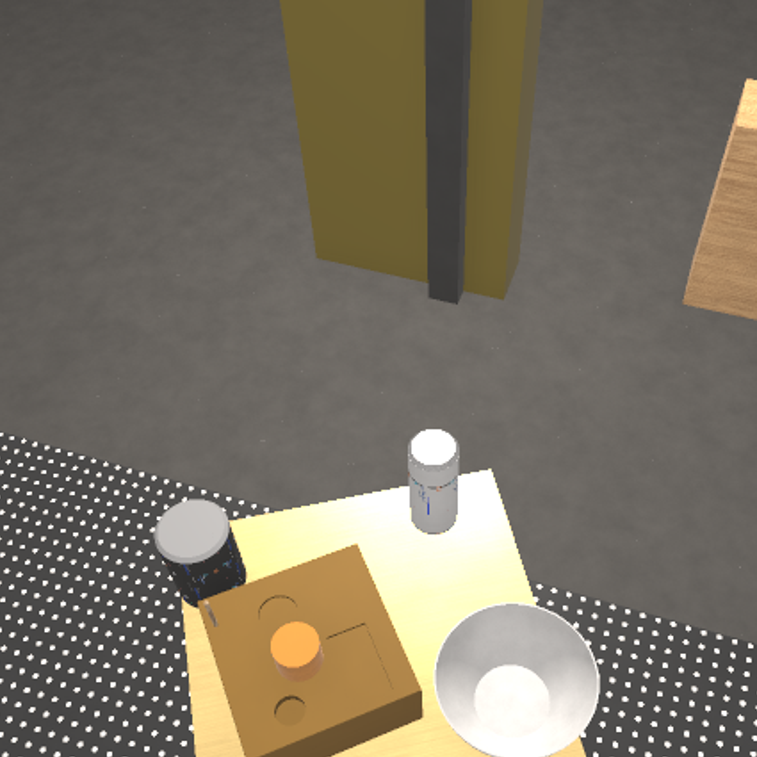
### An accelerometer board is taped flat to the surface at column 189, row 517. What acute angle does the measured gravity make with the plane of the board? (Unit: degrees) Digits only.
90

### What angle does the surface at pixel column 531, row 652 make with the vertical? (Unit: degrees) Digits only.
42

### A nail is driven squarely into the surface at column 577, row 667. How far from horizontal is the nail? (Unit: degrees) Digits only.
30

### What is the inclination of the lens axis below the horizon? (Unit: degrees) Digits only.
50

